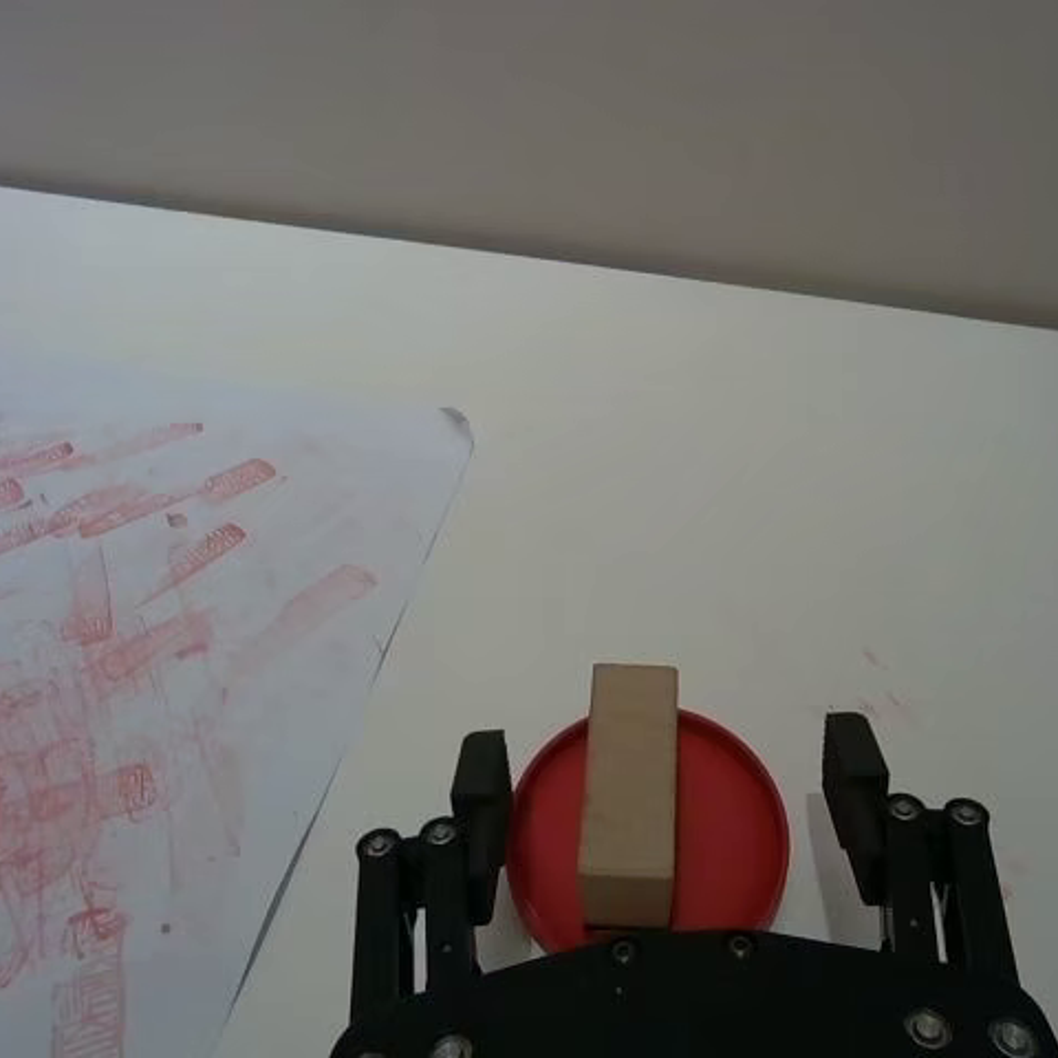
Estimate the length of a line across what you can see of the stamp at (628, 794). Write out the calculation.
Physical span ~ 1.8 cm
Edge pixels: (584, 794), (674, 796)
Apparent span = sqrt((674 - 584)**2 + (796 - 794)**2) = 90 px
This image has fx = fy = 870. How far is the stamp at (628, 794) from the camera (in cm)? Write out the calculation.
Depth = focal length * physical span / apparent span = 870 * 1.8 / 90 = 17.4 cm
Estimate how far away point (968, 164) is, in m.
0.308
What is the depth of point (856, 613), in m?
0.253
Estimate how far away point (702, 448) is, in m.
0.279
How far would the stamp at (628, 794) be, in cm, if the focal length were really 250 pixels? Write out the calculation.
Depth = focal length * physical span / apparent span = 250 * 1.8 / 90 = 5.0 cm
